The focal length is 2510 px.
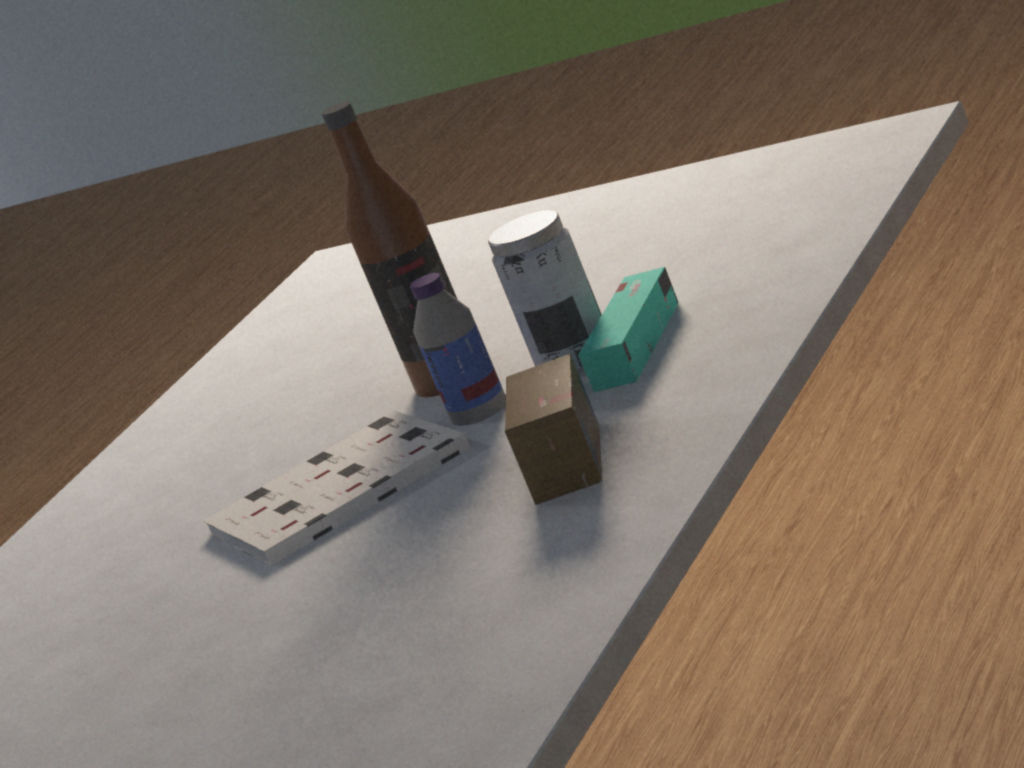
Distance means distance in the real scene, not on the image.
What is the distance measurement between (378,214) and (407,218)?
0.096 ft

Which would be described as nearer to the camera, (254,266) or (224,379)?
(224,379)

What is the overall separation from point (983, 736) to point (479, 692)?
57.25 inches

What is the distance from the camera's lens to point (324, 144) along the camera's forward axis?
7.52m

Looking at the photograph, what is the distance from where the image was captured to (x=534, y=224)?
238.7 cm

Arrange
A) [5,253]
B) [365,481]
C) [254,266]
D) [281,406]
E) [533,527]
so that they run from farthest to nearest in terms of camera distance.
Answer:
[5,253]
[254,266]
[281,406]
[365,481]
[533,527]

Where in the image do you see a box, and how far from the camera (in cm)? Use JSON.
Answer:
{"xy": [629, 329], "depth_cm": 234.3}

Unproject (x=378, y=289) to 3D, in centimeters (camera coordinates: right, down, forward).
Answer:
(-13.1, -9.3, 247.2)

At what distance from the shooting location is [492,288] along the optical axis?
2.75 meters

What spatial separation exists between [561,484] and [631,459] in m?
0.07

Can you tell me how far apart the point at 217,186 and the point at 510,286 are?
5.26m

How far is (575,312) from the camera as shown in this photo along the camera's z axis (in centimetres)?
238.8

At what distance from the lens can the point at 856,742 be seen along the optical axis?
326.9 centimetres

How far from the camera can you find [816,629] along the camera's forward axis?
3590 millimetres

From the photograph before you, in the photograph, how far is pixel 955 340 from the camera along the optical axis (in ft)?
14.29

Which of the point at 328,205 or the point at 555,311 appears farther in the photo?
the point at 328,205

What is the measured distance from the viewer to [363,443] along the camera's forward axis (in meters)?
2.41

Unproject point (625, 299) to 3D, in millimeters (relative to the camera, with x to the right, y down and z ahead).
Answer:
(110, -82, 2424)
